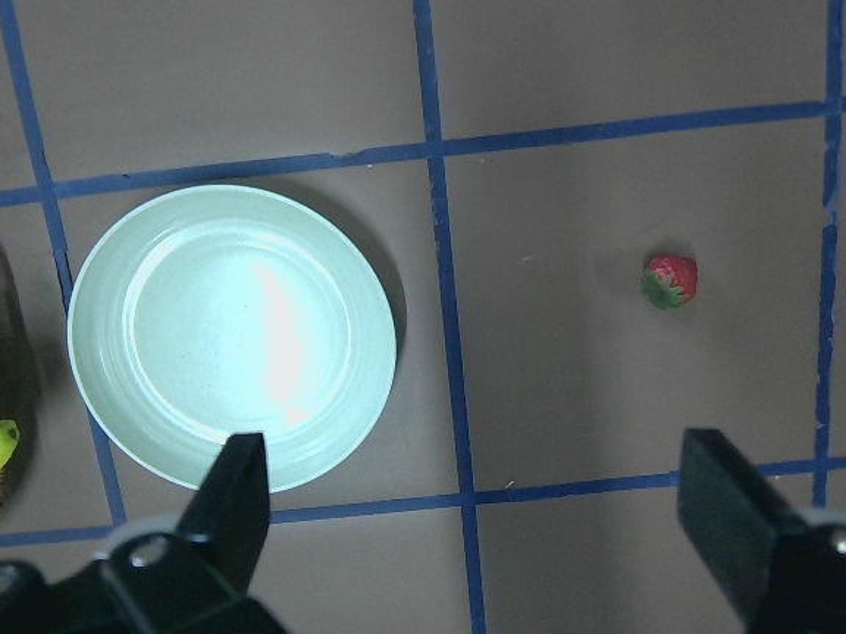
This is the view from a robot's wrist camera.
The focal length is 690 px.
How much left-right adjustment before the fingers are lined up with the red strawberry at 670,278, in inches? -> 5.1 right
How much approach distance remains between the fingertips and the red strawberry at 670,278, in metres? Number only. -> 0.252
